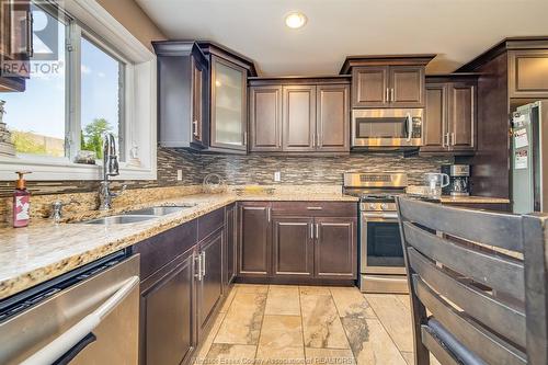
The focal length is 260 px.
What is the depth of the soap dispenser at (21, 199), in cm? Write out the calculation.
Edges: (21, 171), (21, 227)
Actual size ≈ 22.8 cm
Size in pixels = 227 - 171 = 56 px
Depth = focal length · actual size / size in pixels = 260 · 22.8 / 56 = 105.9 cm
